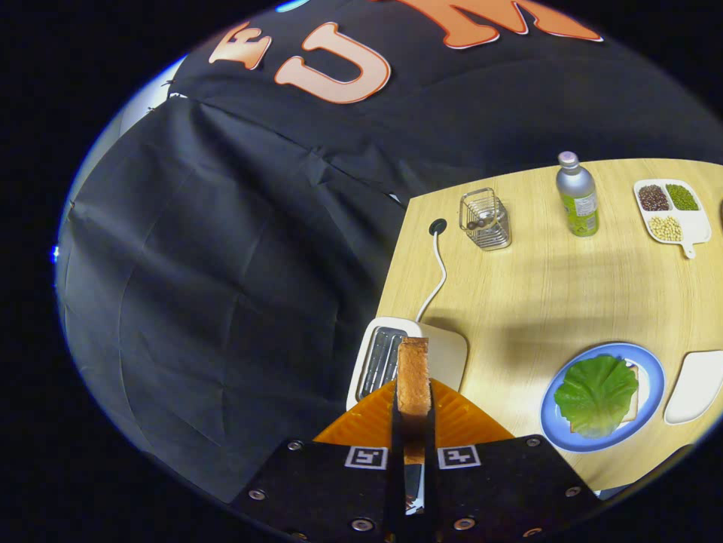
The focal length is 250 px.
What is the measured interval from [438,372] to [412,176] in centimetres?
83.2

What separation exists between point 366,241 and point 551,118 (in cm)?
84.7

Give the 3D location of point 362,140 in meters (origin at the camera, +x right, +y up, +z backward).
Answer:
(-0.022, 0.534, -0.773)

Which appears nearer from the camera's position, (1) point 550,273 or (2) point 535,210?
(1) point 550,273

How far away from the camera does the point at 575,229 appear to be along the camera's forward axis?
30.0 cm

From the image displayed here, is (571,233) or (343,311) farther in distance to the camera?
(343,311)

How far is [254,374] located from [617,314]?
35.64 inches

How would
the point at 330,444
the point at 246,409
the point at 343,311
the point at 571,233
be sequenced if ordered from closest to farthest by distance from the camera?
1. the point at 330,444
2. the point at 571,233
3. the point at 246,409
4. the point at 343,311

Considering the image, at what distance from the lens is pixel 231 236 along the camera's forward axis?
749 millimetres

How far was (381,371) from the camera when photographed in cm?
35.8

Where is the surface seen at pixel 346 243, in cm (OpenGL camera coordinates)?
(-6.5, 13.6, -103.8)

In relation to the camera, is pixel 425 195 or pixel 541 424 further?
pixel 425 195

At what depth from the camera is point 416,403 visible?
9.4cm

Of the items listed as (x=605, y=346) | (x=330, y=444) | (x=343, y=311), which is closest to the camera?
(x=330, y=444)

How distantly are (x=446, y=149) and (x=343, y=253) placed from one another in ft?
2.003

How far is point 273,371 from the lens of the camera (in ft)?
2.322

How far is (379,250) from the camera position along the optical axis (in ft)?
3.485

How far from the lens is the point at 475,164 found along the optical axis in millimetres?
643

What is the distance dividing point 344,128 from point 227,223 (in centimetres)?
52.9

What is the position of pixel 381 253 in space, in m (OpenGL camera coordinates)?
(0.084, 0.088, -1.066)

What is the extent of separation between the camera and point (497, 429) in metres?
0.070

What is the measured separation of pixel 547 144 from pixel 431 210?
1.283ft

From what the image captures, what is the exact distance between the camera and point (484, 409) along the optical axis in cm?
31.5
